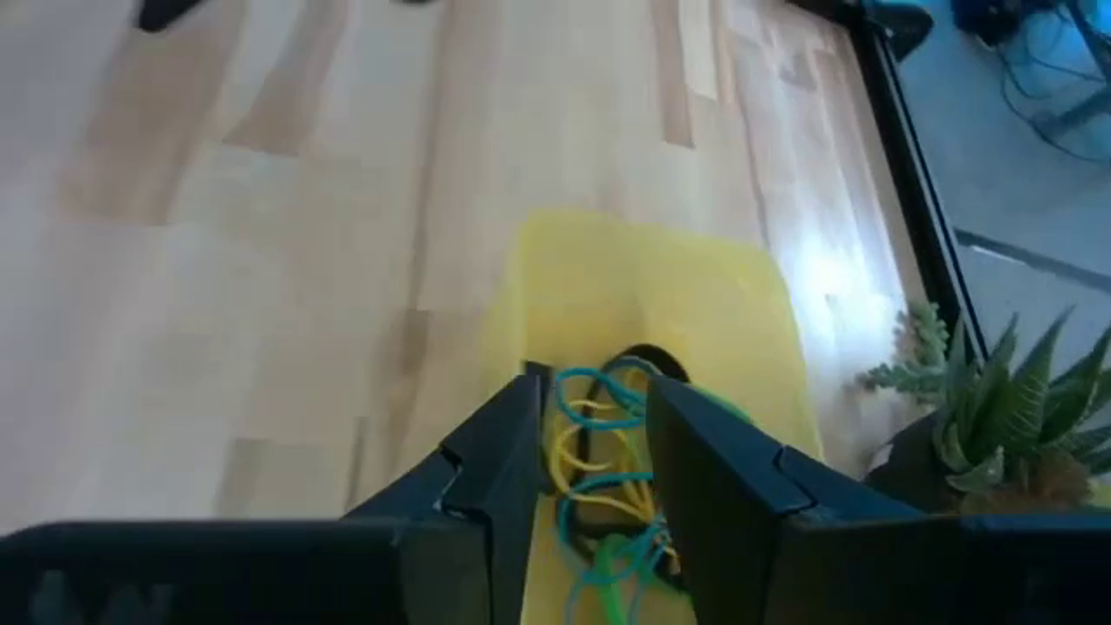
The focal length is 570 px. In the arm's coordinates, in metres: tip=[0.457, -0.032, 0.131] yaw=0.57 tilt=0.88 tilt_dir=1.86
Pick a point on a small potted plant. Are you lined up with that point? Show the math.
Small potted plant: at (1000, 453)
Where the gripper would land if lowered straight down: (469, 506)
Error right in the image ≈ 0.182 m
Error up in the image ≈ 0.014 m
Image right, in the arm's axes = (cos(yaw), sin(yaw)) = (cos(0.57), sin(0.57)) = (0.842, 0.540)
Image up, in the arm's axes = (-sin(yaw), cos(yaw)) = (-0.540, 0.842)
Move = error right · image right + error up · image up = 0.182 · (0.842, 0.540) + 0.014 · (-0.540, 0.842) = (0.146, 0.110) m
Goal = tip + move = (0.457, -0.032) + (0.146, 0.110) = (0.603, 0.078) m
Length of the move = √(0.146² + 0.110²) = 0.183 m
Lined up (within 0.02 m)? 0.183 ≥ 0.02, so no
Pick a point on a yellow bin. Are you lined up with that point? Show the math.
Yellow bin: at (618, 283)
Where the gripper would land if lowered straight down: (469, 506)
Error right in the image ≈ 0.060 m
Error up in the image ≈ 0.099 m
Image right, in the arm's axes = (cos(yaw), sin(yaw)) = (cos(0.57), sin(0.57)) = (0.842, 0.540)
Image up, in the arm's axes = (-sin(yaw), cos(yaw)) = (-0.540, 0.842)
Move = error right · image right + error up · image up = 0.060 · (0.842, 0.540) + 0.099 · (-0.540, 0.842) = (-0.003, 0.116) m
Goal = tip + move = (0.457, -0.032) + (-0.003, 0.116) = (0.454, 0.084) m
Length of the move = √((-0.003)² + 0.116²) = 0.116 m
Lined up (within 0.02 m)? 0.116 ≥ 0.02, so no
